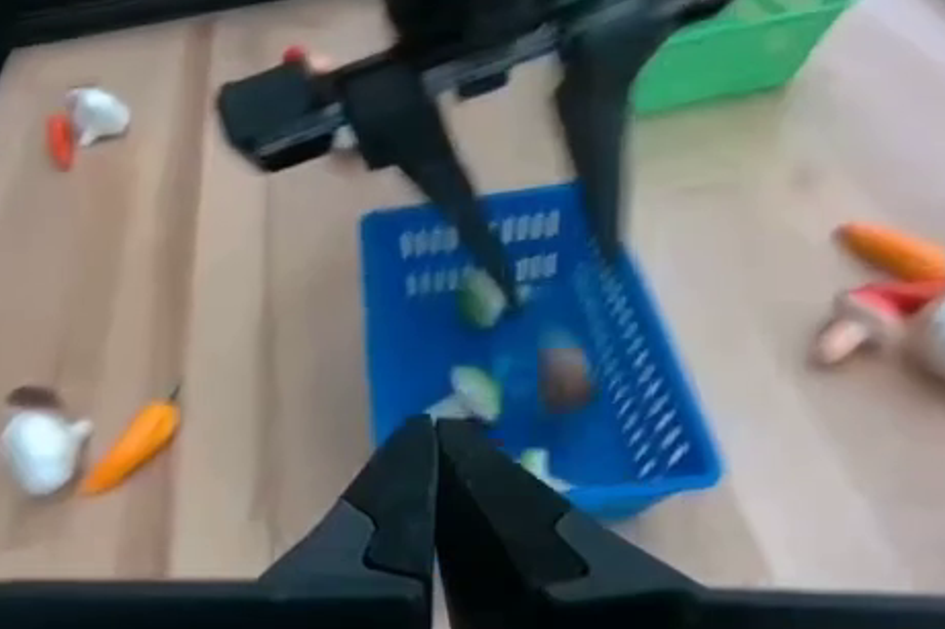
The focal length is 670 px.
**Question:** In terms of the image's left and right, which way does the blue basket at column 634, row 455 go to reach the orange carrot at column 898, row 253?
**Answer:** right

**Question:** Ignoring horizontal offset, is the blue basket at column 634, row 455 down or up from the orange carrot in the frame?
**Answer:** down

